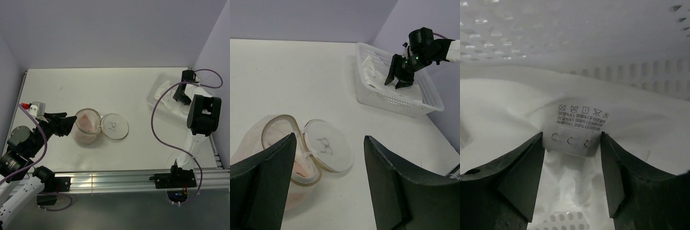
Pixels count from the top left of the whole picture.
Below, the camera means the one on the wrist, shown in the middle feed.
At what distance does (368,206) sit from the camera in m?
0.464

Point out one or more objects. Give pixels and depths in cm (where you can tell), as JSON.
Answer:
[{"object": "bag", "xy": [255, 139]}, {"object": "perforated plastic bin", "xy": [395, 103], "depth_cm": 65.9}]

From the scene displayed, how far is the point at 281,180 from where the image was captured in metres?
0.112

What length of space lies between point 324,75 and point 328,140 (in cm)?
27.6

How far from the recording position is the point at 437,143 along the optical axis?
0.732 m

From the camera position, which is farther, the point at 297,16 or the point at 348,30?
the point at 348,30

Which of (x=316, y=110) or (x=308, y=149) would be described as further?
(x=316, y=110)

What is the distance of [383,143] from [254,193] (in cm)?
56.0

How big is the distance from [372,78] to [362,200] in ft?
1.526

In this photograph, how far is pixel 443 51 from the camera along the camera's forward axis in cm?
53.1

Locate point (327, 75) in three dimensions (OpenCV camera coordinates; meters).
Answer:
(-0.065, -0.148, 0.694)

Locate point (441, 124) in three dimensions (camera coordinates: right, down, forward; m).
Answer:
(0.420, 0.043, 0.834)

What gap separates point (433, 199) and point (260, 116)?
49.4 centimetres

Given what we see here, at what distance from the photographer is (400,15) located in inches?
34.16

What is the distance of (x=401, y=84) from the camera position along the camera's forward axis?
0.743 metres

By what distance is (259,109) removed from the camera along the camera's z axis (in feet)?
1.609

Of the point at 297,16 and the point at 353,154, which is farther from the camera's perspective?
the point at 297,16

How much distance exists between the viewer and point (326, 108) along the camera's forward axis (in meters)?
0.594
